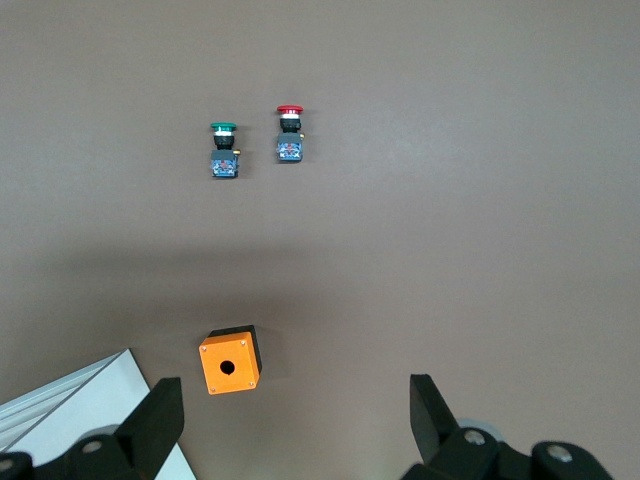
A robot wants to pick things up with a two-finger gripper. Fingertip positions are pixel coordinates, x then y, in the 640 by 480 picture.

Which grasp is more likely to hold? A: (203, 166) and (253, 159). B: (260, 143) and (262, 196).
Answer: A

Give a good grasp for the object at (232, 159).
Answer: [[209, 164], [245, 163]]

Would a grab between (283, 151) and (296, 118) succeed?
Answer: No

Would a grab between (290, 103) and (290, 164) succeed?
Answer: Yes

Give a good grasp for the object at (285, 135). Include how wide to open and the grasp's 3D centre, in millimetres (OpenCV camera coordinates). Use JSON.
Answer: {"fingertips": [[273, 134], [309, 134]], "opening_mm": 53, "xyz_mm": [-47, -161, 581]}

